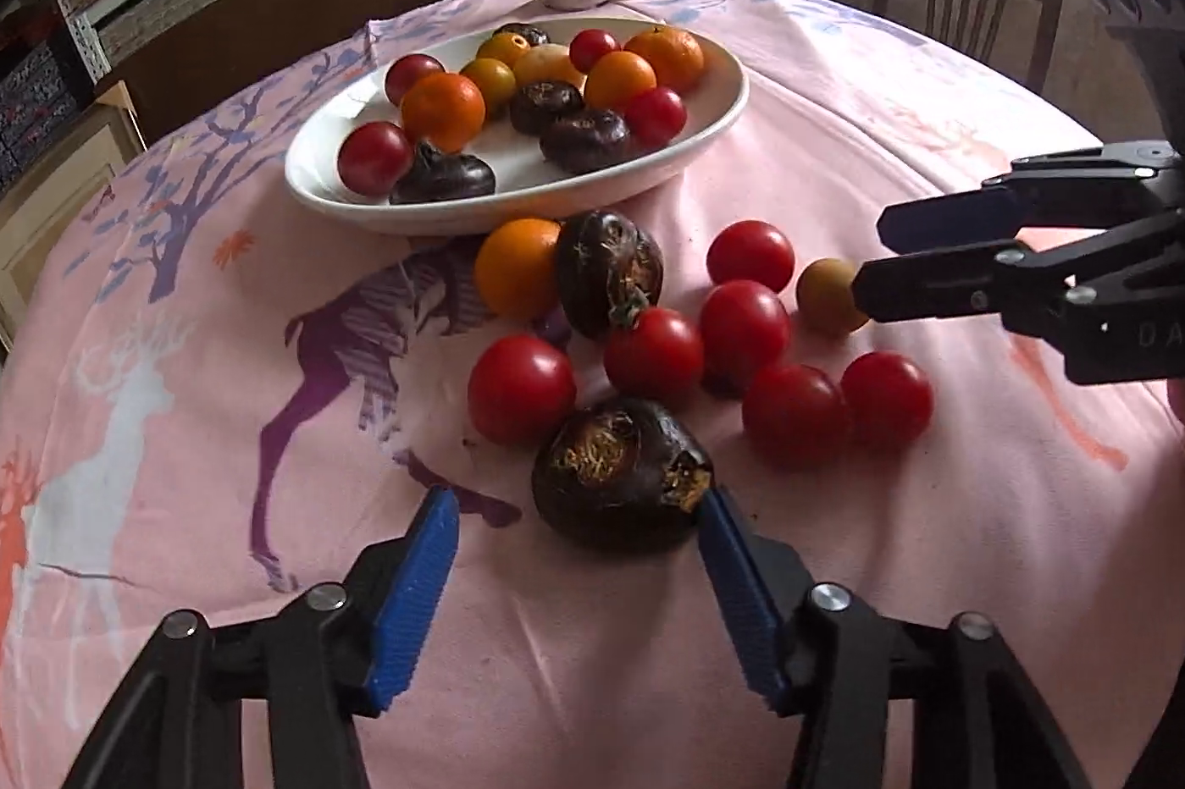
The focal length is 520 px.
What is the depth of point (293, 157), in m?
0.234
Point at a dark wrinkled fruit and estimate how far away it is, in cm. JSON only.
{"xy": [622, 477], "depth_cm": 12.3}
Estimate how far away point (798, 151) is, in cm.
23.7
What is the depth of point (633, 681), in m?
0.110
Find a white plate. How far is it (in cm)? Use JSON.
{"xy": [312, 164], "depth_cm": 24.1}
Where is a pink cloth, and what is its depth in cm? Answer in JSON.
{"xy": [232, 401], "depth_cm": 18.4}
